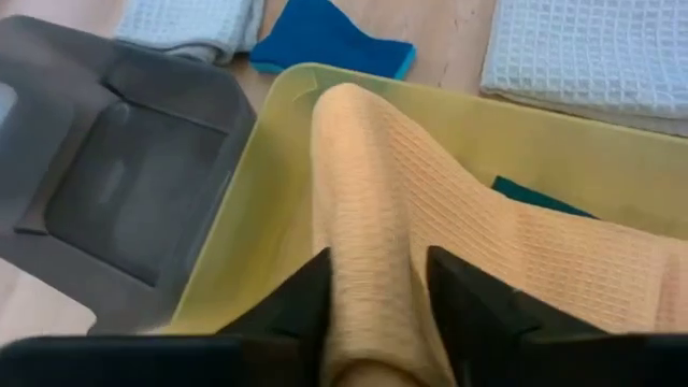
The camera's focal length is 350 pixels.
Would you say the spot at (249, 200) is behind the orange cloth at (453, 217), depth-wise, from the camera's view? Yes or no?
yes

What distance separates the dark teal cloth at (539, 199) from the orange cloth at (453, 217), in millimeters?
about 83mm

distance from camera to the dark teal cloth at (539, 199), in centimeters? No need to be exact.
about 20cm

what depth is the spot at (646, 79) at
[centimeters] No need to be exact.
about 19cm

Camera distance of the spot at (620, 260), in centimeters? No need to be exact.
about 17cm

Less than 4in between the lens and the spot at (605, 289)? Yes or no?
no

